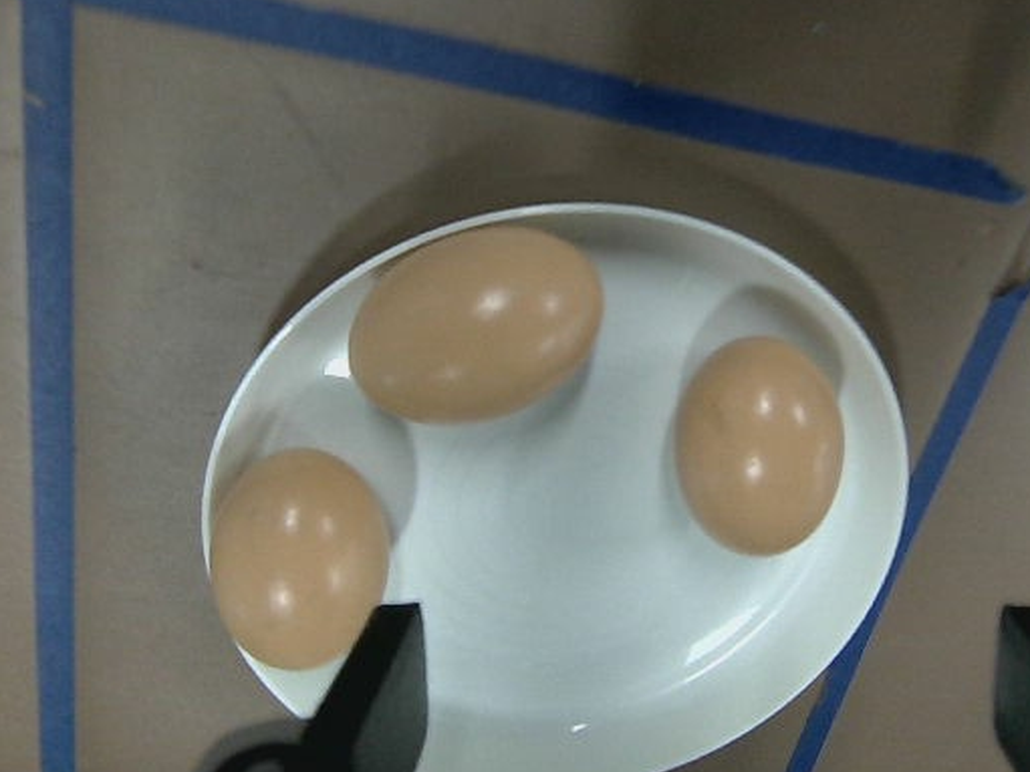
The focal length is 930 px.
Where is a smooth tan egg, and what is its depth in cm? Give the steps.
Pixel: (488, 315)
Opposite edges: (353, 323), (599, 323)
Span in pixels = 599 - 353 = 246 px
Physical span: about 5.4 cm
Distance = focal length * physical span / span in pixels = 930 * 5.4 / 246 = 20.4 cm
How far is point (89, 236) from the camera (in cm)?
21.3
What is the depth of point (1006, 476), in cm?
27.8
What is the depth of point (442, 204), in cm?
22.0
